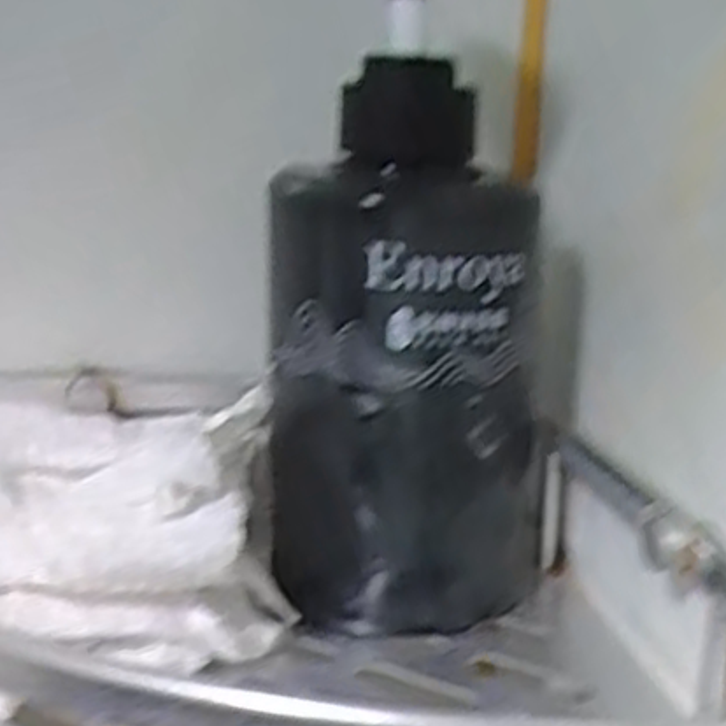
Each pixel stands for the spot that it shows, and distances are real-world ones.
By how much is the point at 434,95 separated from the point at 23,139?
0.319 ft

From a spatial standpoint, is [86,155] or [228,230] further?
[228,230]

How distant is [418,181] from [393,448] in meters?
0.066

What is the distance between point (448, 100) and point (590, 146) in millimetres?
76

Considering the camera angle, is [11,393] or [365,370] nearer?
[365,370]

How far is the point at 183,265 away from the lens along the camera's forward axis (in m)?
0.375

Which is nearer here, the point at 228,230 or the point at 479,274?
the point at 479,274

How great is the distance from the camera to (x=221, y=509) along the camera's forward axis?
0.267 metres

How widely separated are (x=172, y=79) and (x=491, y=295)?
0.284 ft

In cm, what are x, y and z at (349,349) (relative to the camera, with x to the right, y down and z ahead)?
(-0.3, -0.3, 27.5)

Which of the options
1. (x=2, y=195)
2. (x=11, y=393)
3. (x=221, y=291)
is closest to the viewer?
(x=2, y=195)

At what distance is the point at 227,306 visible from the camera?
1.354 feet

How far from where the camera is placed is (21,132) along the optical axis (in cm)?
24.4

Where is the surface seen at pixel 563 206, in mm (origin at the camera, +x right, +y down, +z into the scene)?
(59, -46, 341)

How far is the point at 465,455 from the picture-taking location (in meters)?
0.285

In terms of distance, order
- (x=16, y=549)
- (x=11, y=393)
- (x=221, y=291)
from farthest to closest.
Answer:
(x=221, y=291), (x=11, y=393), (x=16, y=549)

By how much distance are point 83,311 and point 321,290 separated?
125 millimetres

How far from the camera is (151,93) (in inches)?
10.11

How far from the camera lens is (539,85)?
14.16 inches

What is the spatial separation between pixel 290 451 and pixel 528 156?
0.129 metres

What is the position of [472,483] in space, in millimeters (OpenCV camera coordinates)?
(28, 30, 290)

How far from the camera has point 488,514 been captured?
0.988 ft

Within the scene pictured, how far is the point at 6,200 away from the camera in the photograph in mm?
286
